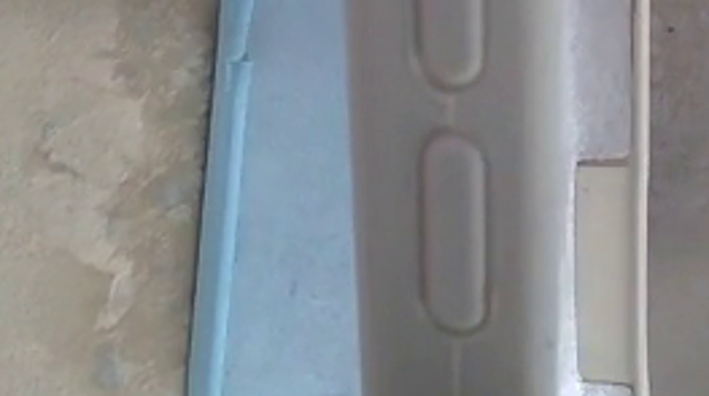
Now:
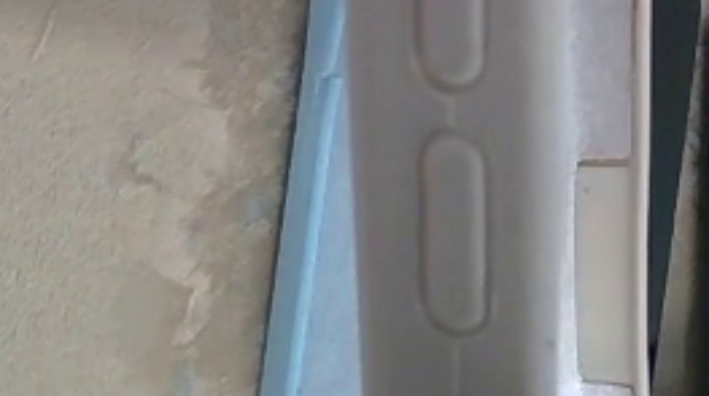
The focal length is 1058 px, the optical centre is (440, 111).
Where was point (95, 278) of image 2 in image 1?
[12, 265]
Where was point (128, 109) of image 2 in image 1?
[38, 99]
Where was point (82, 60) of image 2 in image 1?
out of view
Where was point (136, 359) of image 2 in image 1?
[57, 344]
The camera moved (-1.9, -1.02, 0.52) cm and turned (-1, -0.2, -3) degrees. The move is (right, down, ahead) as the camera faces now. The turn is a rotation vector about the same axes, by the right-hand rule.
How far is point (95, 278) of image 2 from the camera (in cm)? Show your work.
In image 1: (12, 265)
Lens distortion: small
With the camera's turn undone = (12, 265) rotated by (1, 0.2, 3) degrees = (10, 224)
Shift in x = 10 - 95 = -85 px
Pixels from centre = 10 - 440 = -430 px
Depth = (focal length × move right - pixels from centre × move ahead) / shift = (1058 × (-1.9) - (-430) × 0.52) / (-85) = (-2010.2 - (-223.6)) / (-85) = -1786.6 / (-85) = 21.0 cm
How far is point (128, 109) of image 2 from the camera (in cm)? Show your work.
In image 1: (38, 99)
Lens distortion: small
With the camera's turn undone = (38, 99) rotated by (1, 0.2, 3) degrees = (44, 60)
Shift in x = 44 - 128 = -84 px
Pixels from centre = 44 - 440 = -396 px
Depth = (focal length × move right - pixels from centre × move ahead) / shift = (1058 × (-1.9) - (-396) × 0.52) / (-84) = (-2010.2 - (-205.92)) / (-84) = -1804.28 / (-84) = 21.5 cm
